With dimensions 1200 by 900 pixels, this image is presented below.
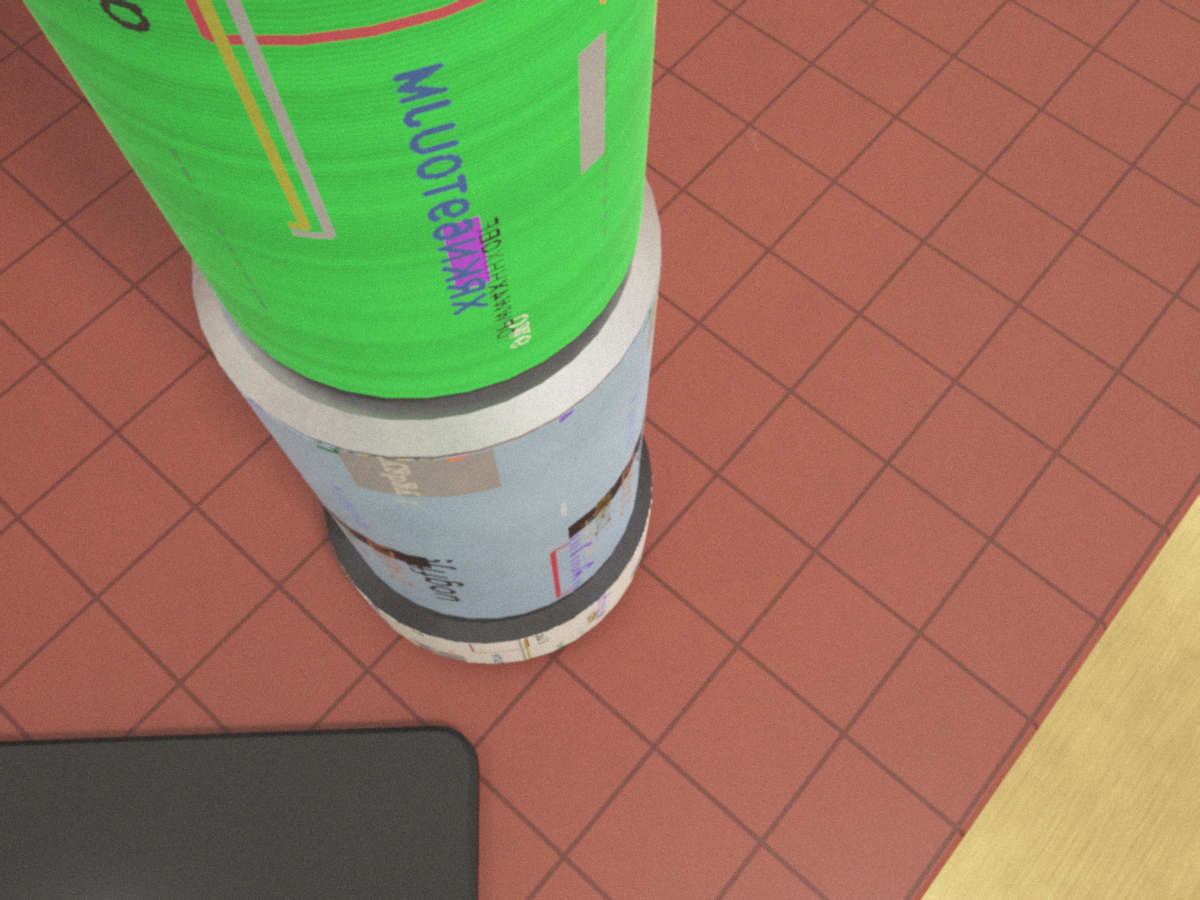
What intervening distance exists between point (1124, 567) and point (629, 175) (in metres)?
0.226

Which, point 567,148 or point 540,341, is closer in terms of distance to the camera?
point 567,148

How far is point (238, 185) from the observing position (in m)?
0.099

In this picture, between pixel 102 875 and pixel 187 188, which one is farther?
pixel 102 875

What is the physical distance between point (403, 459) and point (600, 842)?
0.151m

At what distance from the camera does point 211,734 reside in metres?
0.263

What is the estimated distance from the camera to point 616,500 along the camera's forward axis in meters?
0.214

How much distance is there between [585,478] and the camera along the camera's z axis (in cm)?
18.2

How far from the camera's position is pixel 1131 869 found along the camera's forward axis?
36.54 inches

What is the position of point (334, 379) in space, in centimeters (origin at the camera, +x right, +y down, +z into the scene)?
(-3.6, -1.0, 13.9)

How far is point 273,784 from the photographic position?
257 millimetres

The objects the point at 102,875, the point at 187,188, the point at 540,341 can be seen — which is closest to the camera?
the point at 187,188

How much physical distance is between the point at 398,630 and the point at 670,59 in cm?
21.9

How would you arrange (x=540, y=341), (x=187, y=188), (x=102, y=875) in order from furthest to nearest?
(x=102, y=875)
(x=540, y=341)
(x=187, y=188)

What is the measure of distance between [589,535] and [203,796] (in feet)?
0.413

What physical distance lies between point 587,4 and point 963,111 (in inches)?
11.64

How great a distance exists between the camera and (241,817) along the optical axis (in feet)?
0.833

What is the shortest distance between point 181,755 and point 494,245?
0.660 feet

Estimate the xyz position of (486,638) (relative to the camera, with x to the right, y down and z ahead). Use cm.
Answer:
(-2.7, 4.6, 24.7)

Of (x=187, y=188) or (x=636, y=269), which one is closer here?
(x=187, y=188)

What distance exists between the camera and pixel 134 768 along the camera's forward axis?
0.258 metres

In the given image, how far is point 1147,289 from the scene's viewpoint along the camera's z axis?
323 mm

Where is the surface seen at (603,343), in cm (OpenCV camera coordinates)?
(0.1, -1.6, 15.2)
